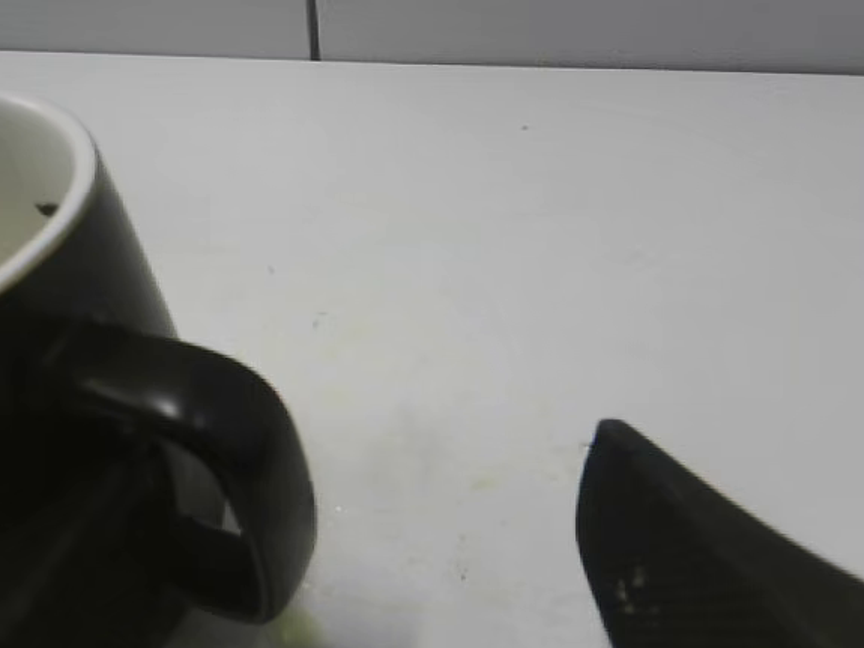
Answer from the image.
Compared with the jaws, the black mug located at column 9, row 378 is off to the left.
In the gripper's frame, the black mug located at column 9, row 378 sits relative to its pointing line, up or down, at 1.2 inches up.
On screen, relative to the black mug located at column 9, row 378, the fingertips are lower.
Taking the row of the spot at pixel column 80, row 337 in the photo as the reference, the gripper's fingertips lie below it.
